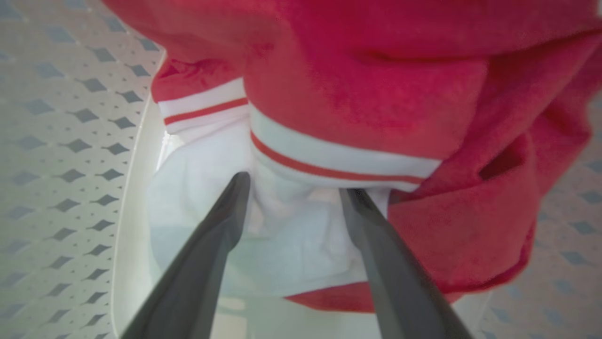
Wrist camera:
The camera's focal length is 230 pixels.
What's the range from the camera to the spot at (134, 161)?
Maybe 12 cm.
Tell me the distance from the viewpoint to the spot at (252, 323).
I'd say 14 cm.
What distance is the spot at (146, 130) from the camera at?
Looks like 12 cm.
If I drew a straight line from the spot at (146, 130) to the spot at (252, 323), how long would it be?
Close to 13 cm.
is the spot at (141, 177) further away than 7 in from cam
nope
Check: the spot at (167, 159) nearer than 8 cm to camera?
nope
